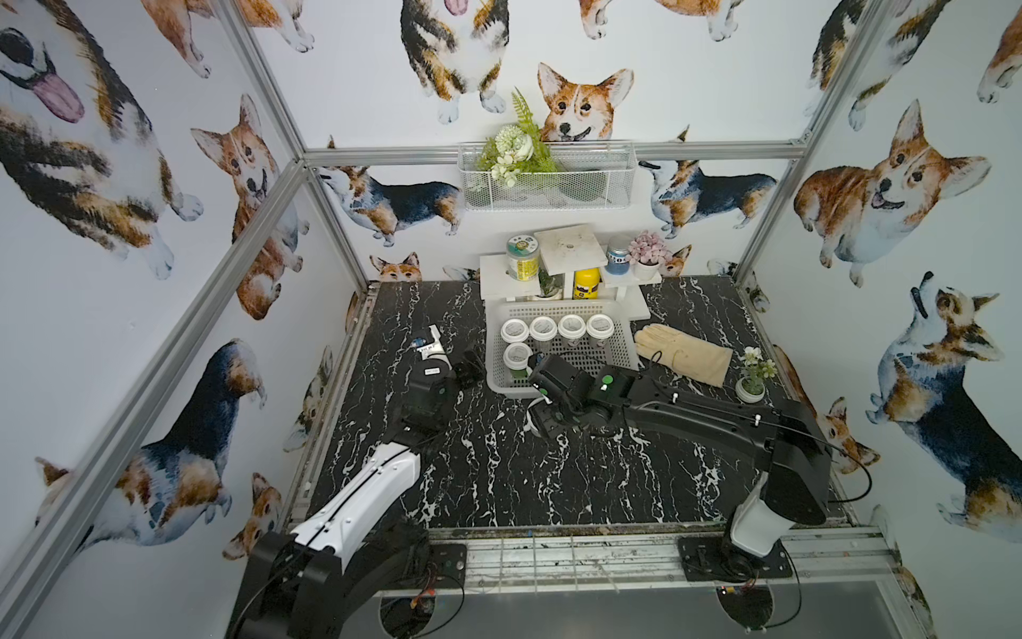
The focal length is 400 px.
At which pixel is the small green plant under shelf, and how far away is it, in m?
(549, 284), 1.124 m
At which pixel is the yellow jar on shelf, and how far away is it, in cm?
(586, 283), 109.9 cm
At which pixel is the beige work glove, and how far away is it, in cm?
(673, 346), 107.7 cm
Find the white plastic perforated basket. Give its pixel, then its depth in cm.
(621, 352), 98.7 cm
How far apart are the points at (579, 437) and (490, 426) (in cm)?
21.0
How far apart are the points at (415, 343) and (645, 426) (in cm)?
40.5
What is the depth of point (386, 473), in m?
0.537
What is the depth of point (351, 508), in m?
0.477
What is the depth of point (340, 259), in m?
1.149
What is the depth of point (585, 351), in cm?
106.4
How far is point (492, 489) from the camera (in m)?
0.847
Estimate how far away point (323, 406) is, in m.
1.030
